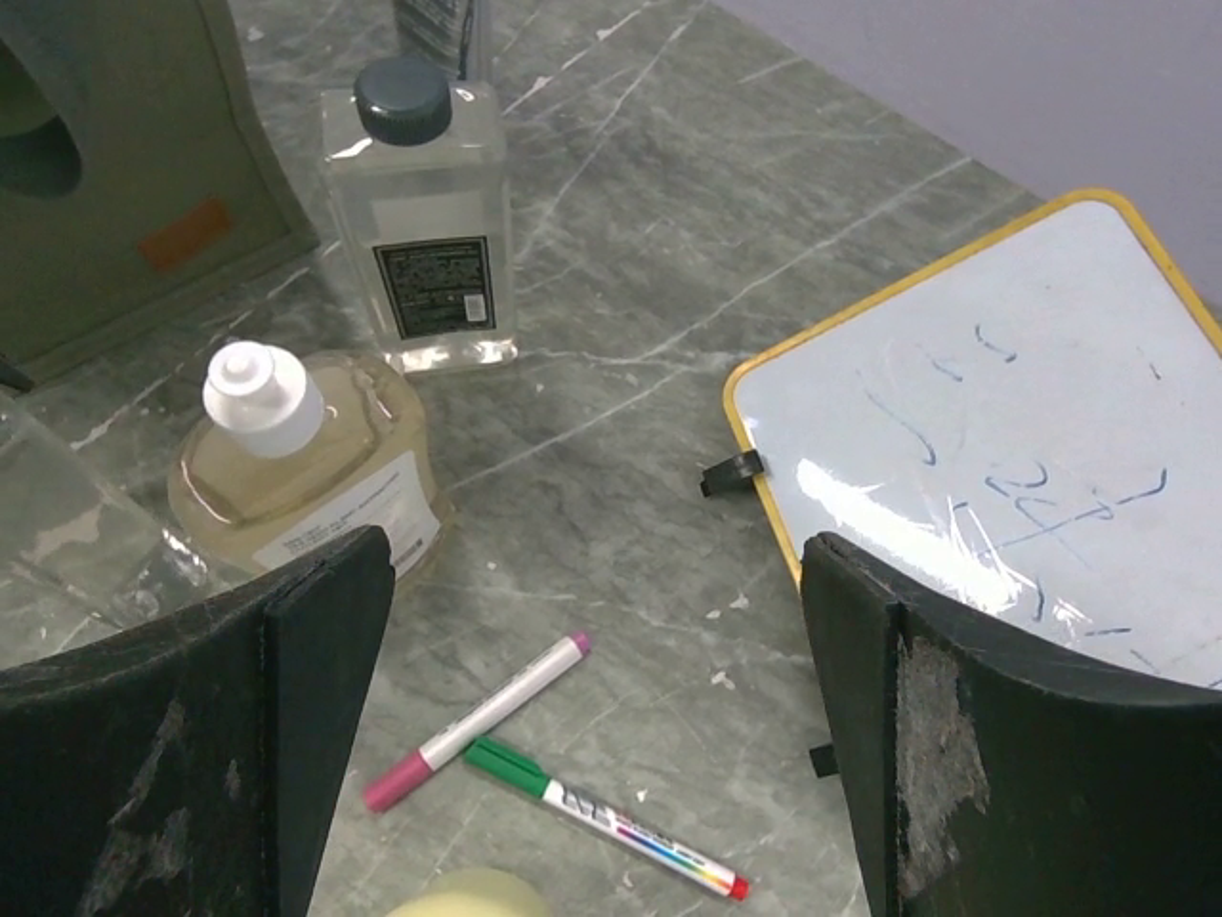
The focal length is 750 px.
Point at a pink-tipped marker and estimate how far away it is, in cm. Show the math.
Pixel: (569, 650)
Edge pixels: (367, 806), (586, 637)
Apparent span = sqrt((586 - 367)^2 + (806 - 637)^2) = 277 px
Real span ≈ 12.3 cm
Distance from the camera = focal length * real span / apparent span = 750 * 12.3 / 277 = 33.3 cm
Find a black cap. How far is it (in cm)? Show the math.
Pixel: (405, 106)
Edge pixels: (356, 100), (449, 100)
Apparent span = 449 - 356 = 93 px
Real span ≈ 3.4 cm
Distance from the camera = focal length * real span / apparent span = 750 * 3.4 / 93 = 27.4 cm
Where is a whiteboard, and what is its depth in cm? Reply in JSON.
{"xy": [1003, 425], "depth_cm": 34.8}
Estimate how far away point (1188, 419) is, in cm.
31.6
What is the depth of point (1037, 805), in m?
0.070
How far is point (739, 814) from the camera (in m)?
0.352
